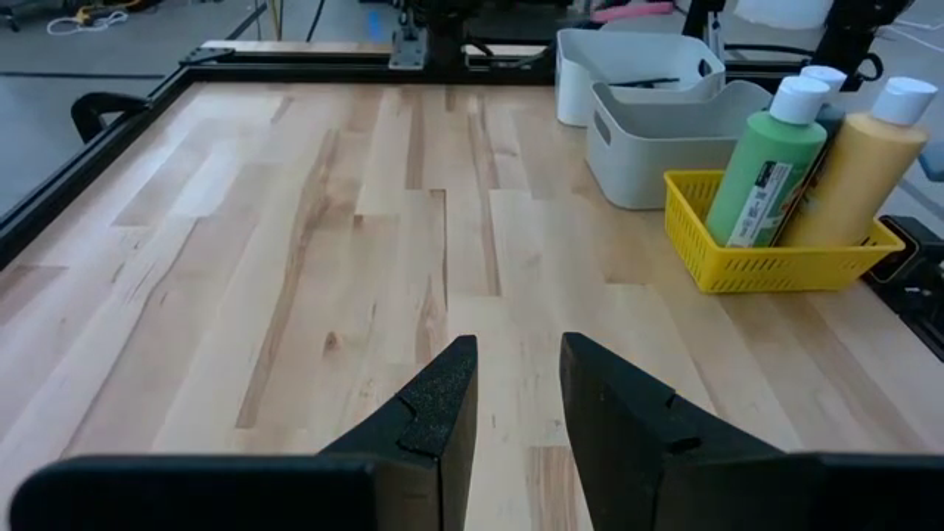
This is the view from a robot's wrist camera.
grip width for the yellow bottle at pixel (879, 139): 49 millimetres
